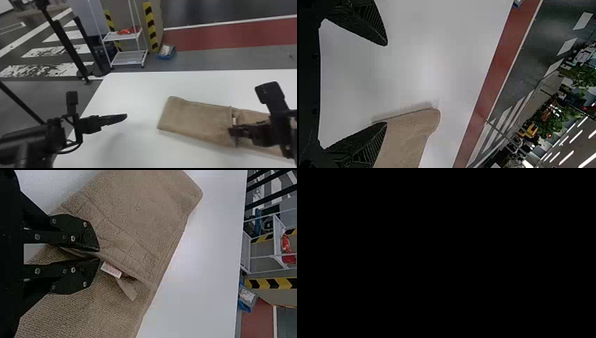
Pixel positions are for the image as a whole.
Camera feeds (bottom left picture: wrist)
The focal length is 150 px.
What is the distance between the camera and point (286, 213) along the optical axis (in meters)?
1.960

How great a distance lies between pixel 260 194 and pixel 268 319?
2263 millimetres

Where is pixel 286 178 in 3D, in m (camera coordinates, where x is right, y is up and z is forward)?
(3.727, 2.065, 4.150)

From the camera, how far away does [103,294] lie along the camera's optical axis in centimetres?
21.0

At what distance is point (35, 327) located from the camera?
16.8 cm

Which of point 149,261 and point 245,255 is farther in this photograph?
point 245,255

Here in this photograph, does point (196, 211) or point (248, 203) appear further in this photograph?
point (248, 203)

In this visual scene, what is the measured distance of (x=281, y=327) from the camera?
7.701 feet

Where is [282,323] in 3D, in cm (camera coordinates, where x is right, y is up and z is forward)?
(207.7, -110.9, 238.1)

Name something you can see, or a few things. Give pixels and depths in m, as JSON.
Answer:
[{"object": "towel", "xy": [140, 208], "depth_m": 0.261}]

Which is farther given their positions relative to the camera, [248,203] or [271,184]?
[271,184]

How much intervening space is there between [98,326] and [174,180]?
300 mm

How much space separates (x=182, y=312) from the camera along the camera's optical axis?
0.288 m

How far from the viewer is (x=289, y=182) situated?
13.736 ft

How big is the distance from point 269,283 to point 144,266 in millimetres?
2090

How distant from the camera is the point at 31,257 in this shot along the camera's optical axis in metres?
0.181

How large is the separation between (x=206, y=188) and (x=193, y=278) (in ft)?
0.858

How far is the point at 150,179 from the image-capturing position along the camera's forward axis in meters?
0.286
